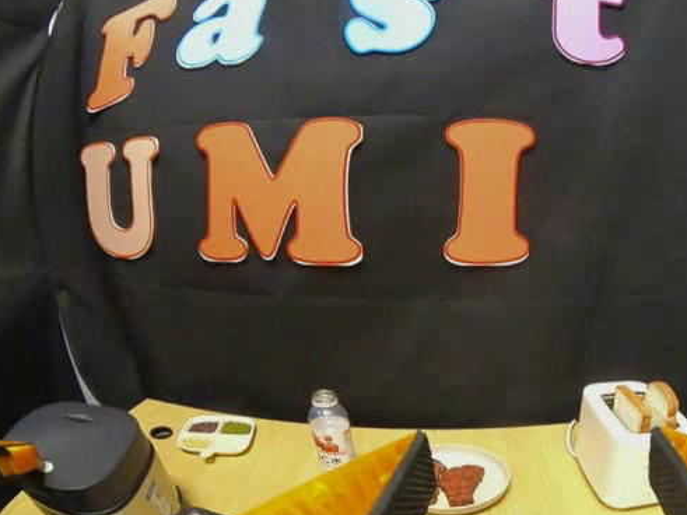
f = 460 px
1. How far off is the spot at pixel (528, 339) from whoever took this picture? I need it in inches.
31.3 inches or so.
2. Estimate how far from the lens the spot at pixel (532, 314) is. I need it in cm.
About 78.5 centimeters.
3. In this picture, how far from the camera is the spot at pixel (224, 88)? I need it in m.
0.881 meters, roughly.
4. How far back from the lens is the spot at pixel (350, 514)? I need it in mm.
The camera is 104 millimeters from the spot at pixel (350, 514).
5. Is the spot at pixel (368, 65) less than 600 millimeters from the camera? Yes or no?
no
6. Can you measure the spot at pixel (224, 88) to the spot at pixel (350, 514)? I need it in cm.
The distance is about 94.8 centimeters.
